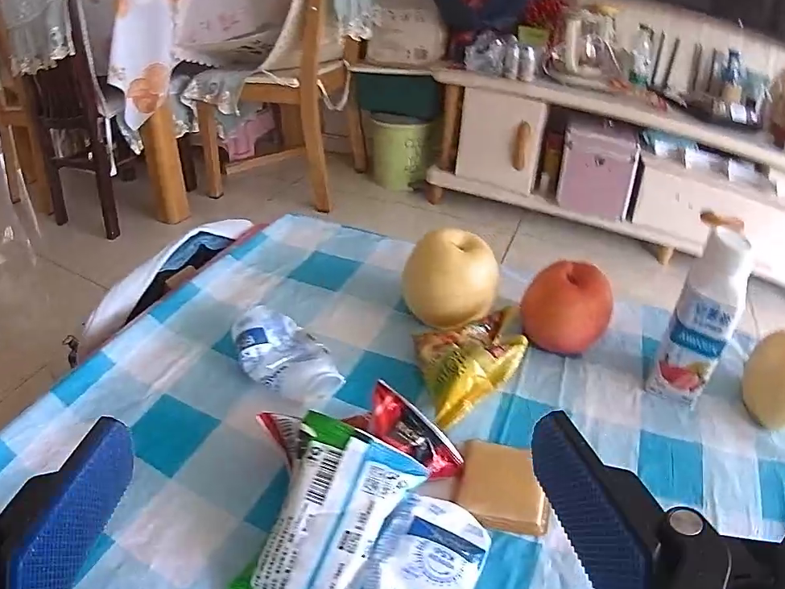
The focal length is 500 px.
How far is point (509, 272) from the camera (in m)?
0.467
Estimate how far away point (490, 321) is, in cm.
35.8
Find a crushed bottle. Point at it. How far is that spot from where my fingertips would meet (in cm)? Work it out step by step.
Where the fingertips would meet: at (340, 418), depth ≈ 12.9 cm
Crushed bottle: at (286, 354), depth ≈ 35.8 cm
Forward = object depth − fingertip depth = 35.8 − 12.9 = 22.9 cm
Right of the fingertips ≈ -3.8 cm
Down from the fingertips ≈ 1.6 cm
Distance = √(forward² + right² + down²) = √(22.9² + (-3.8)² + 1.6²) = 23.3 cm
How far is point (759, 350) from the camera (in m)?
0.285
